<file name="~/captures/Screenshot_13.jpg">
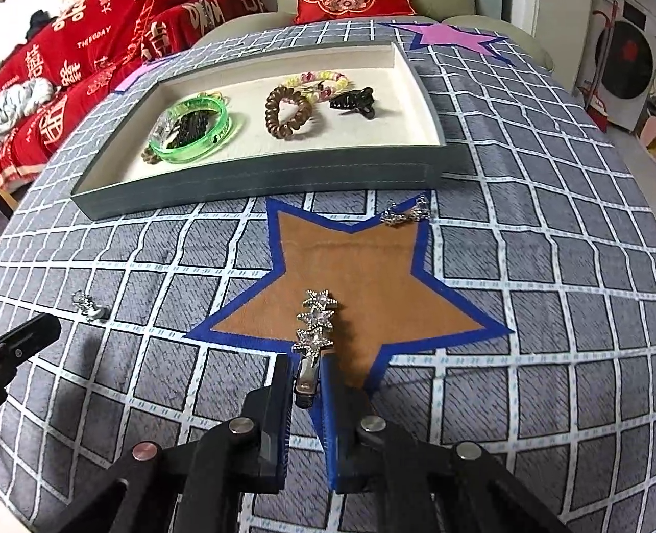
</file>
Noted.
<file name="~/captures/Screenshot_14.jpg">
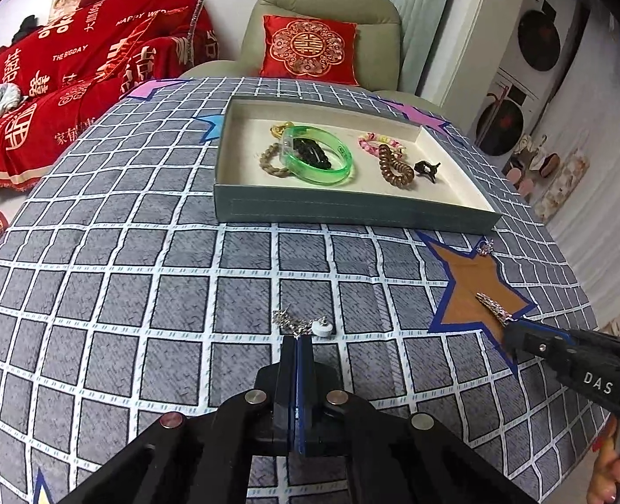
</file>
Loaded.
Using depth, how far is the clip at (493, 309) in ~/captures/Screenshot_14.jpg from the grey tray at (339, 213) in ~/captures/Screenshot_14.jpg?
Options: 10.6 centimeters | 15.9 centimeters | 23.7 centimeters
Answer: 15.9 centimeters
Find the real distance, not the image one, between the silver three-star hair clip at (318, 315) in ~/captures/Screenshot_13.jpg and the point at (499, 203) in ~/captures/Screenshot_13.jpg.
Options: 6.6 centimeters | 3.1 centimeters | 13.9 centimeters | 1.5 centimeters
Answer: 13.9 centimeters
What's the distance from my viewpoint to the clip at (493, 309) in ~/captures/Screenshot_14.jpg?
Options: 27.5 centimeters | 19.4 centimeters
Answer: 19.4 centimeters
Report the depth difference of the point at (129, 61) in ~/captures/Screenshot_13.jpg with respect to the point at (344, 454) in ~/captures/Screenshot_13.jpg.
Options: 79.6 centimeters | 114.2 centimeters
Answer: 79.6 centimeters
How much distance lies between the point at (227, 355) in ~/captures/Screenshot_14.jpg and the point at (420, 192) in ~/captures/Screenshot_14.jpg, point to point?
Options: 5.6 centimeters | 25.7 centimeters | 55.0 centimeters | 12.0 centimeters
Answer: 25.7 centimeters
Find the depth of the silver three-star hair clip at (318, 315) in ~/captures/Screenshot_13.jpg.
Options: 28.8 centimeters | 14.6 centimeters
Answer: 14.6 centimeters
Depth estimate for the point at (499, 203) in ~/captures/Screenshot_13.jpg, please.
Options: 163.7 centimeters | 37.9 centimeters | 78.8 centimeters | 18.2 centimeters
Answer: 18.2 centimeters
